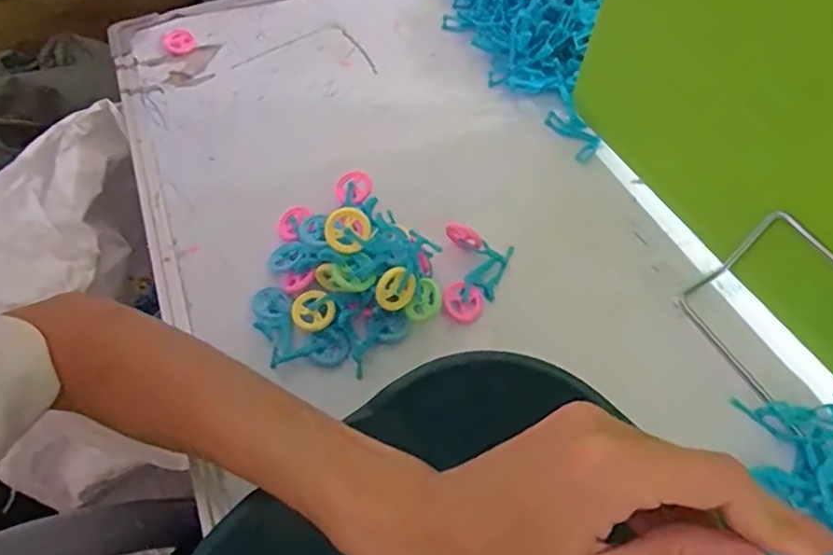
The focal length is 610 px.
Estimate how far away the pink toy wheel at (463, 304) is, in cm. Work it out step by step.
Edges: (462, 280), (463, 324)
Real size ~ 3.1 cm
Apparent size = sqrt((463 - 462)**2 + (324 - 280)**2) = 44 px
Distance = focal length * real size / apparent size = 610 * 3.1 / 44 = 43.0 cm
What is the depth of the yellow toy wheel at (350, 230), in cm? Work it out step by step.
Edges: (323, 230), (372, 230)
Real size ~ 3.2 cm
Apparent size = 372 - 323 = 49 px
Distance = focal length * real size / apparent size = 610 * 3.2 / 49 = 39.8 cm
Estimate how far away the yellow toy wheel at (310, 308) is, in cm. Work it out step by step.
Edges: (290, 311), (336, 311)
Real size ~ 3.2 cm
Apparent size = 336 - 290 = 46 px
Distance = focal length * real size / apparent size = 610 * 3.2 / 46 = 42.4 cm
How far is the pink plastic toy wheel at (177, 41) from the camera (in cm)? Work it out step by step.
Edges: (162, 42), (197, 42)
Real size ~ 3.5 cm
Apparent size = 197 - 162 = 35 px
Distance = focal length * real size / apparent size = 610 * 3.5 / 35 = 61.0 cm
